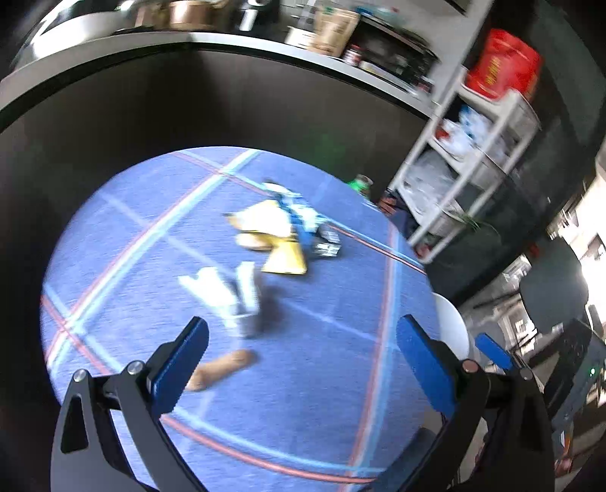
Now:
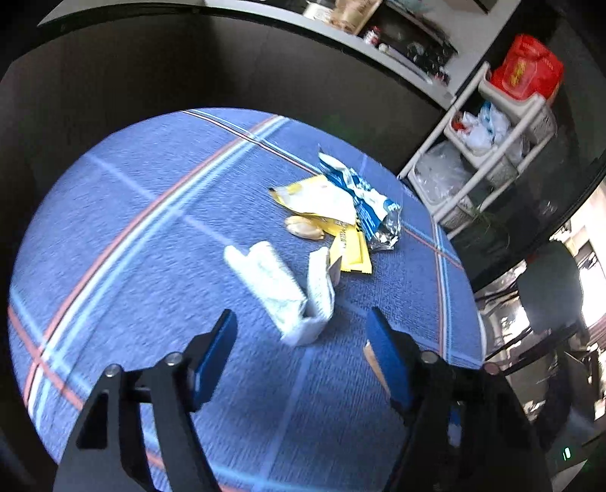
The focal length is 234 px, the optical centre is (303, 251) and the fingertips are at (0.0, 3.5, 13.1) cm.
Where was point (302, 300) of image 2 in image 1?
[234, 303]
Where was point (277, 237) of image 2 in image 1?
[232, 249]
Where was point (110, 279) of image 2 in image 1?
[117, 278]
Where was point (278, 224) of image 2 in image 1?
[233, 240]
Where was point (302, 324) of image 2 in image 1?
[238, 319]
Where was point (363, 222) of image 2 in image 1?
[299, 235]
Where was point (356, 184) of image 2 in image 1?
[295, 205]
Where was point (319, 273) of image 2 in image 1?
[246, 282]
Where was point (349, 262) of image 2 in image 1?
[286, 267]
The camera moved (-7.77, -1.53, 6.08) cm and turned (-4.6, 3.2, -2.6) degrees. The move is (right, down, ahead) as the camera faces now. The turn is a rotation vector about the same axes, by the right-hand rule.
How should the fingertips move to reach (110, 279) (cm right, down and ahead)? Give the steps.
Same point in image 1: (117, 278)
Lens distortion: noticeable, but triangulation still works here
Corrected for the turn = (117, 278) rotated by (4.6, -3.2, 2.6) degrees = (95, 251)
Shift in y = 251 − 279 = -28 px
Pixels from centre = 251 − 251 = 0 px
Depth = (focal length × move down − pixels from centre × move ahead) ÷ shift = (234 × (-1.53) − 0 × 6.08) ÷ (-28) = (-358.02 − 0) ÷ (-28) = -358.02 ÷ (-28) = 12.8 cm
Right of the camera ≈ -14.3 cm
Down from the camera ≈ 2.0 cm
From the fingertips = (right, down, depth) − fingertips = (-14.3, 2.0, 12.8) − (0.0, 3.5, 13.1) = (-14.3, -1.5, -0.3) cm
Between the fingers? no
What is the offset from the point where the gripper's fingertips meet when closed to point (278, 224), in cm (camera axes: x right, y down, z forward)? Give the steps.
Same point in image 1: (233, 240)
Lens distortion: small
Corrected for the turn = (233, 240) rotated by (4.6, -3.2, 2.6) degrees = (219, 217)
Shift in x = 219 − 278 = -59 px
Pixels from centre = 219 − 303 = -84 px
Depth = (focal length × move right − pixels from centre × move ahead) ÷ shift = (234 × (-7.77) − (-84) × 6.08) ÷ (-59) = (-1818.18 − (-510.72)) ÷ (-59) = -1307.46 ÷ (-59) = 22.2 cm
Right of the camera = (x − centre x) × depth ÷ focal length = (278 − 303) × 22.2 ÷ 234 = -2.4 cm
Down from the camera = (y − centre y) × depth ÷ focal length = (224 − 251) × 22.2 ÷ 234 = -2.6 cm
From the fingertips = (right, down, depth) − fingertips = (-2.4, -2.6, 22.2) − (0.0, 3.5, 13.1) = (-2.4, -6.1, 9.1) cm
Between the fingers? no
